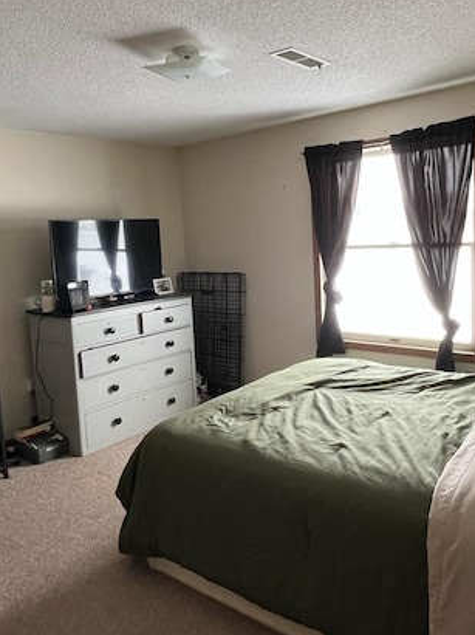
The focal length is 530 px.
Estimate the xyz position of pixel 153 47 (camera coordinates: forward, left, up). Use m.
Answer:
(2.33, 0.37, 1.22)

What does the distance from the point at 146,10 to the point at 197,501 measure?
1921 mm

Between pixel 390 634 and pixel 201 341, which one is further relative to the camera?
pixel 201 341

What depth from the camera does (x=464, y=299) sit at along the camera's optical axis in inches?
138

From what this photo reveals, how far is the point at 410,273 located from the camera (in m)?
3.77

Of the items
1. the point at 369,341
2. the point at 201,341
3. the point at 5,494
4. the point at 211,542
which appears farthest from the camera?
the point at 201,341

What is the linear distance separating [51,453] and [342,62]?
3.06 metres

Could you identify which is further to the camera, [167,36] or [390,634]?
[167,36]

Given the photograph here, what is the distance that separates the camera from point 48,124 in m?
3.71

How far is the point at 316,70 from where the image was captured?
2.78m

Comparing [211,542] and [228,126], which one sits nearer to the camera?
[211,542]

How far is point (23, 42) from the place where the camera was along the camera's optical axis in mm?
2202

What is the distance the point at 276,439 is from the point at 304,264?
7.31ft

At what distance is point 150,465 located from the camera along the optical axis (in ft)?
7.76

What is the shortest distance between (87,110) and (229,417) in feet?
7.16

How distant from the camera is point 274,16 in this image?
6.82 ft

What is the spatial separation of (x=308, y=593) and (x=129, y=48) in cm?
231

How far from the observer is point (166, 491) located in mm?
2302

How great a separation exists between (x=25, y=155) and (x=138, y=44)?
1975 millimetres

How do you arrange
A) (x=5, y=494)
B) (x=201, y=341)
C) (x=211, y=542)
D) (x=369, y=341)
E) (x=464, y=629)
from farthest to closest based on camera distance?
(x=201, y=341) > (x=369, y=341) > (x=5, y=494) > (x=211, y=542) > (x=464, y=629)

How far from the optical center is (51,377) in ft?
12.7

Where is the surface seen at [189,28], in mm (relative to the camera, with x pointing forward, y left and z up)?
(2153, 196, 1207)

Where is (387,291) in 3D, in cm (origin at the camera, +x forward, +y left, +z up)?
(390, -112, 20)
